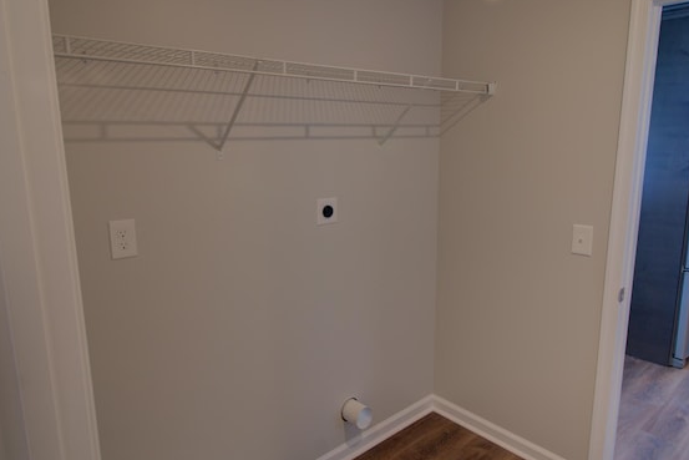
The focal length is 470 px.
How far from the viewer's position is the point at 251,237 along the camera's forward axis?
1.72 metres

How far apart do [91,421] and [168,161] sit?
1.08m

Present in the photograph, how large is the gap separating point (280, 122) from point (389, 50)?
0.67 meters

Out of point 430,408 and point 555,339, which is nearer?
point 555,339

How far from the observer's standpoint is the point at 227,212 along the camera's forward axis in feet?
5.38

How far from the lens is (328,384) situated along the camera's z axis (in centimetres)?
210

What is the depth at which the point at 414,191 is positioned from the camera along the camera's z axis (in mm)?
2332

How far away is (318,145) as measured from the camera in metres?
1.89

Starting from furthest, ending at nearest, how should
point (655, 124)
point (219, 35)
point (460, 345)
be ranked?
point (655, 124), point (460, 345), point (219, 35)

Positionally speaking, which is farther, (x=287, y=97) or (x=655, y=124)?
(x=655, y=124)

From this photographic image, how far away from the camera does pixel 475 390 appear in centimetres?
246

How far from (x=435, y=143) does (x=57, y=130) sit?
2.09m

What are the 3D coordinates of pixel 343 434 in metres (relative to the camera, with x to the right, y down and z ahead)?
(-0.01, 0.98, 2.22)

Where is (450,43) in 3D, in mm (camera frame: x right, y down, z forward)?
(514, -908, 2291)

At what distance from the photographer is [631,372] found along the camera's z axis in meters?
3.15

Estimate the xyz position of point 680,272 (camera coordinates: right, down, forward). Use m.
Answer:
(2.17, 0.27, 3.05)

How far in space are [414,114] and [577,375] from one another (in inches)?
54.7

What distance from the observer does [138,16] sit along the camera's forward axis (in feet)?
4.49

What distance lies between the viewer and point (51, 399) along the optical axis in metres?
0.48

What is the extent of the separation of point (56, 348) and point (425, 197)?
81.4 inches

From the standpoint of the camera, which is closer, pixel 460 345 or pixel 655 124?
pixel 460 345

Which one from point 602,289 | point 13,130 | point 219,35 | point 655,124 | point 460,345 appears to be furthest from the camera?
point 655,124

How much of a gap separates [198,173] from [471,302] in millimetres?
1530
